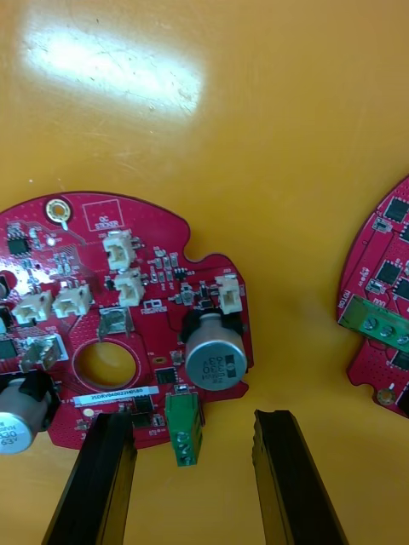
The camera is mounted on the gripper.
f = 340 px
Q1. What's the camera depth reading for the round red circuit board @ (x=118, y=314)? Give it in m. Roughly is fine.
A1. 0.10 m, roughly.

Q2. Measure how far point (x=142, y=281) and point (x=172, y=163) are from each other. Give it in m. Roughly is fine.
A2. Best guess: 0.04 m.

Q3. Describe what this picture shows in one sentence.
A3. Two red circuit boards with electronic components lie on a yellow-orange surface, with two dark gripper fingers reaching in from the bottom edge.

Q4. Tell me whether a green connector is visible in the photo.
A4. Yes, it is.

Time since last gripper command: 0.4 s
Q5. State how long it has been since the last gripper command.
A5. 0.4 s

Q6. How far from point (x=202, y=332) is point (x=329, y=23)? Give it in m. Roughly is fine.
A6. 0.09 m

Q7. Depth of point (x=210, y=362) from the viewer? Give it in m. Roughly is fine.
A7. The depth is 0.09 m.

